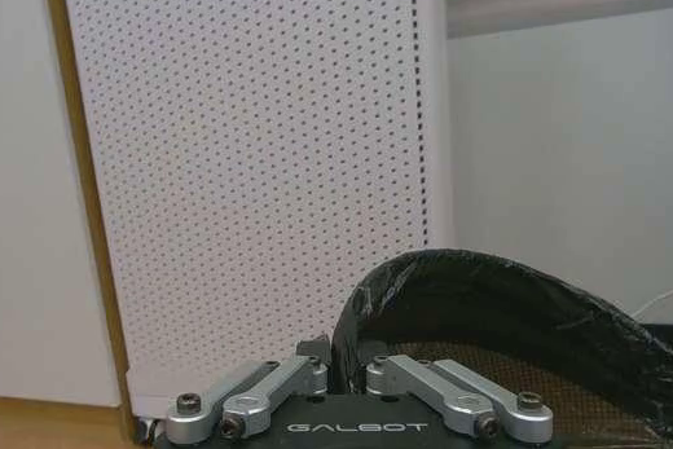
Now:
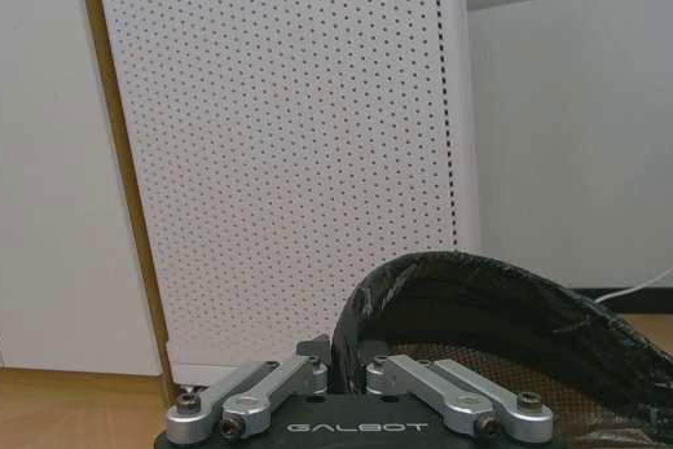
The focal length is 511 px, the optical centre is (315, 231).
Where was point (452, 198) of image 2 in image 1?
[427, 224]
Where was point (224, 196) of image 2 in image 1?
[189, 211]
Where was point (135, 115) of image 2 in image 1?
[97, 125]
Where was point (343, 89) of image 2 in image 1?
[316, 107]
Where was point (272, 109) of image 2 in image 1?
[241, 125]
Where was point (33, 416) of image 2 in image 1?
out of view
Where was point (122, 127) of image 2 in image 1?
[84, 138]
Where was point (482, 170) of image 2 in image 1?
[461, 192]
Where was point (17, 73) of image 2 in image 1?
out of view
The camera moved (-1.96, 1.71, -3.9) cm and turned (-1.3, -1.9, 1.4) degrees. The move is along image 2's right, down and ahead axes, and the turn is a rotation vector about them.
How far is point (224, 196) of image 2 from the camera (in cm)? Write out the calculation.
Match in image 1: (189, 211)
Lens distortion: small
Without the rotation = (189, 211) rotated by (1.3, 1.9, -1.4) degrees = (206, 202)
Parallax in x = 206 - 224 = -18 px
Pixels from centre = 206 - 315 = -109 px
Depth = (focal length * move right - pixels from centre * move ahead) / parallax = (511 * (-1.96) - (-109) * (-3.9)) / (-18) = (-1001.56 - 425.1) / (-18) = -1426.66 / (-18) = 79.3 cm
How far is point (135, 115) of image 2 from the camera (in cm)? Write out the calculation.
Match in image 1: (97, 125)
Lens distortion: small
Without the rotation = (97, 125) rotated by (1.3, 1.9, -1.4) degrees = (113, 119)
Parallax in x = 113 - 135 = -22 px
Pixels from centre = 113 - 315 = -202 px
Depth = (focal length * move right - pixels from centre * move ahead) / parallax = (511 * (-1.96) - (-202) * (-3.9)) / (-22) = (-1001.56 - 787.8) / (-22) = -1789.36 / (-22) = 81.3 cm
